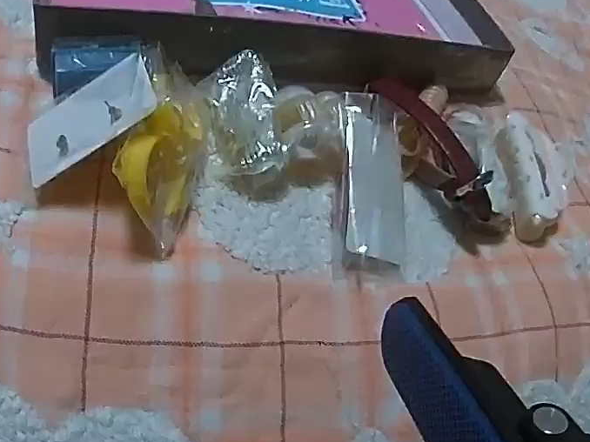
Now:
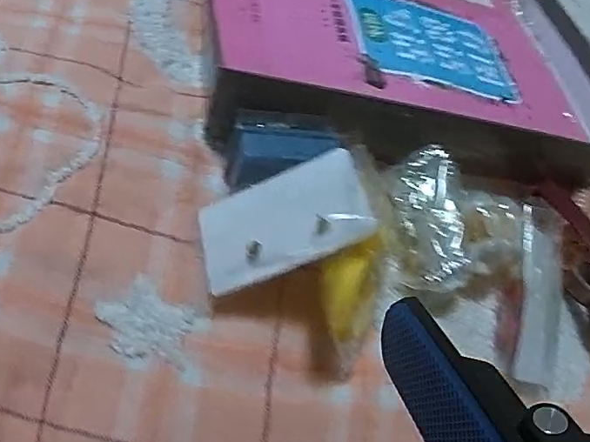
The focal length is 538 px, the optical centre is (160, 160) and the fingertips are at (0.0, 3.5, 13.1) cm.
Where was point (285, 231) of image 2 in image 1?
[85, 124]
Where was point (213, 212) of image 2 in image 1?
[36, 124]
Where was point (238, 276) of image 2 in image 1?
[53, 168]
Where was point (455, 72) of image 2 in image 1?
out of view
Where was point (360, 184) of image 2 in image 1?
[151, 78]
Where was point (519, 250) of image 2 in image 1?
[340, 133]
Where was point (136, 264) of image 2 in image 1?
out of view
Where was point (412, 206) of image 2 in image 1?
[227, 106]
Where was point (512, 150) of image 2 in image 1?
[345, 53]
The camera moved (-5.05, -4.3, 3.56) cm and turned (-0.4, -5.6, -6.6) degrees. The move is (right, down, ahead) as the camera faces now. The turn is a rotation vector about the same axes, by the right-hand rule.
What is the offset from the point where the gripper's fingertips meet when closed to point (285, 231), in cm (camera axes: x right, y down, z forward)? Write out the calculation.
Match in image 1: (85, 124)
Lens distortion: small
Corrected for the turn = (85, 124) rotated by (0.4, 5.6, 6.6) degrees = (143, 115)
Shift in x = 143 - 285 = -142 px
Pixels from centre = 143 - 160 = -17 px
Depth = (focal length × move right - pixels from centre × move ahead) / shift = (538 × (-5.05) - (-17) × 3.56) / (-142) = (-2716.9 - (-60.52)) / (-142) = -2656.38 / (-142) = 18.7 cm
Right of the camera ≈ 4.5 cm
Down from the camera ≈ 2.5 cm
From the fingertips = (right, down, depth) - fingertips = (4.5, 2.5, 18.7) - (0.0, 3.5, 13.1) = (4.5, -1.0, 5.6) cm
If I closed now, would that point be between the fingertips? no
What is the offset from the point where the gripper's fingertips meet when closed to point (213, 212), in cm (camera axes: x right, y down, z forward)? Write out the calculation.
Match in image 1: (36, 124)
Lens distortion: small
Corrected for the turn = (36, 124) rotated by (0.4, 5.6, 6.6) degrees = (95, 110)
Shift in x = 95 - 213 = -118 px
Pixels from centre = 95 - 160 = -65 px
Depth = (focal length × move right - pixels from centre × move ahead) / shift = (538 × (-5.05) - (-65) × 3.56) / (-118) = (-2716.9 - (-231.4)) / (-118) = -2485.5 / (-118) = 21.1 cm
Right of the camera = (x - centre x) × depth / focal length = (213 - 160) × 21.1 / 538 = 2.1 cm
Down from the camera = (y - centre y) × depth / focal length = (212 - 160) × 21.1 / 538 = 2.0 cm
From the fingertips = (right, down, depth) - fingertips = (2.1, 2.0, 21.1) - (0.0, 3.5, 13.1) = (2.1, -1.5, 8.0) cm
If I closed now, would that point be between the fingertips? no
